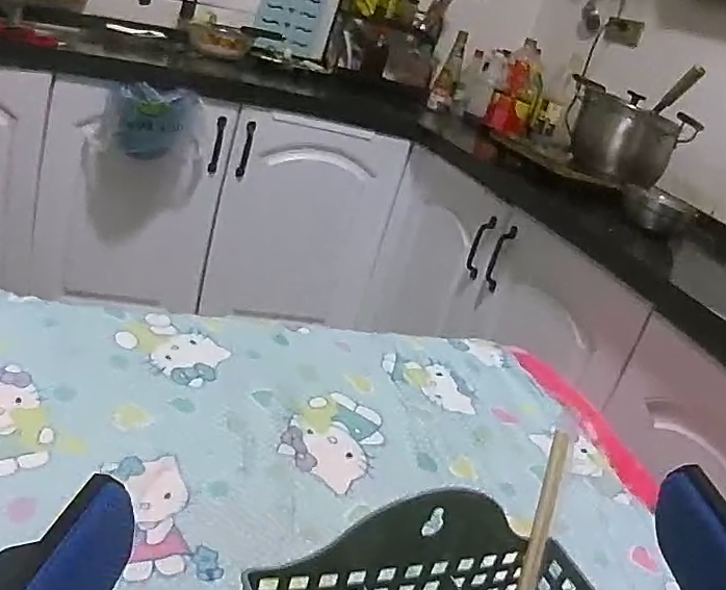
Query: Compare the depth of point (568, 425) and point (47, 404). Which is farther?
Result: Point (568, 425).
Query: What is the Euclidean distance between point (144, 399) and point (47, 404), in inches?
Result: 3.4 inches.
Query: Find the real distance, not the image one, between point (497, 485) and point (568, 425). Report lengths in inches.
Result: 6.9 inches.
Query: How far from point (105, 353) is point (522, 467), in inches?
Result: 16.1 inches.
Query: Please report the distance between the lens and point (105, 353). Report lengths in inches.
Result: 22.2 inches.
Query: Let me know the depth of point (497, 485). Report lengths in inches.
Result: 21.7 inches.
